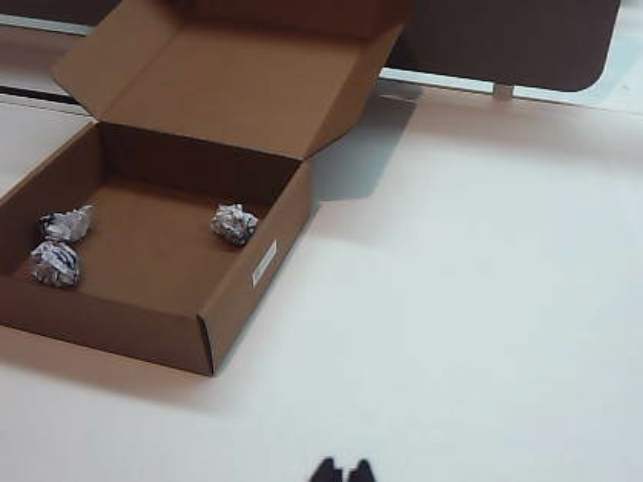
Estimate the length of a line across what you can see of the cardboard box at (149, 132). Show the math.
Actual size ~ 25.4 cm
Edge pixels: (56, 77), (303, 224)
Size in pixels = sqrt((303 - 56)**2 + (224 - 77)**2) = 287 px
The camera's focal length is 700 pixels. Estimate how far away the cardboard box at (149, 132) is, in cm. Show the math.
Depth = focal length * actual size / size in pixels = 700 * 25.4 / 287 = 62.0 cm
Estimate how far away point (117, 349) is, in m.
0.500
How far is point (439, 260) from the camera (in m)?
0.591
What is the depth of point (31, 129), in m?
0.705
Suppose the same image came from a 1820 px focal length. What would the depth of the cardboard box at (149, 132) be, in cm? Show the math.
Depth = focal length * actual size / size in pixels = 1820 * 25.4 / 287 = 161.1 cm
